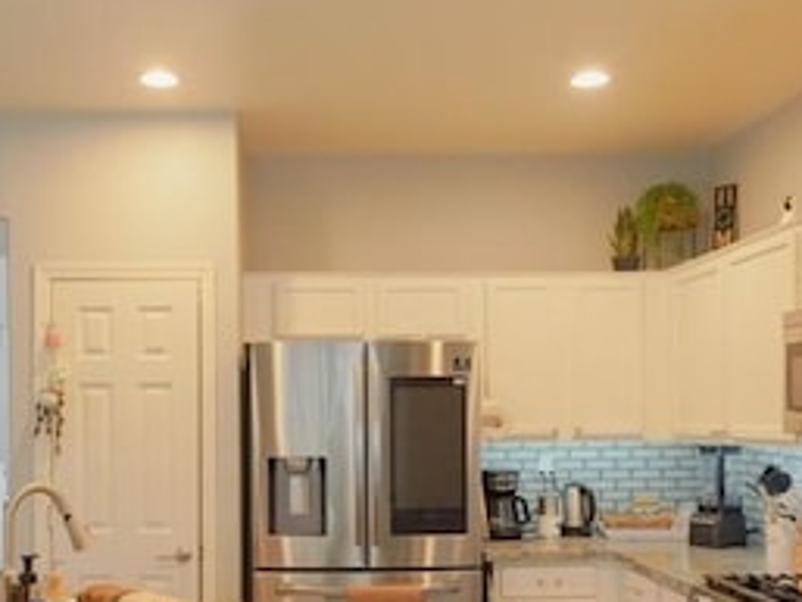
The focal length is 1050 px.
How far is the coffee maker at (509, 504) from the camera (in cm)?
487.9
